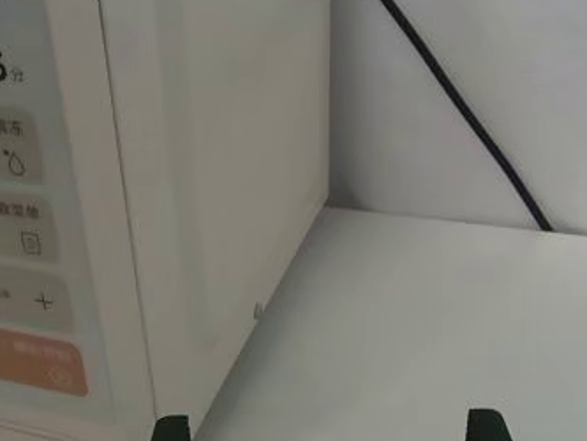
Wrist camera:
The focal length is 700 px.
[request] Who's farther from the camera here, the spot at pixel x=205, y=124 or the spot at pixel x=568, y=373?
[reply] the spot at pixel x=568, y=373
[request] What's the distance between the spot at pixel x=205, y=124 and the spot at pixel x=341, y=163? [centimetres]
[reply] 25.4 cm
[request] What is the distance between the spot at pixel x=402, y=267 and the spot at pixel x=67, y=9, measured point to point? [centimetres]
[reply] 31.5 cm
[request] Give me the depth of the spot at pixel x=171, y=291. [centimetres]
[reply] 25.7 cm
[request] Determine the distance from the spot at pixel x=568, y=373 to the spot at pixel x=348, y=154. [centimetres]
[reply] 22.1 cm
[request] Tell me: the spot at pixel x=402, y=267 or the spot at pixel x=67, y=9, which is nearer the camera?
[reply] the spot at pixel x=67, y=9
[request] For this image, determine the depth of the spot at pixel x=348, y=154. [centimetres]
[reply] 50.7 cm
